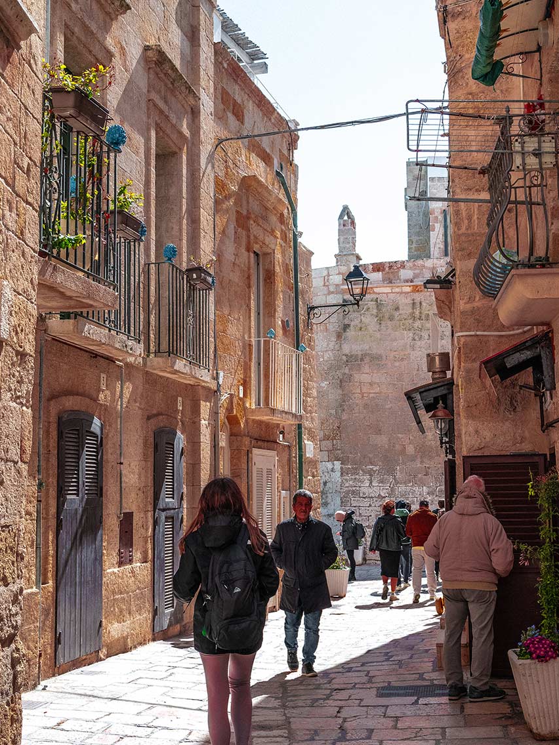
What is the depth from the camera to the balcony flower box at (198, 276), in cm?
1166.4
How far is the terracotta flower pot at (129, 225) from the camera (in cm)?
946.1
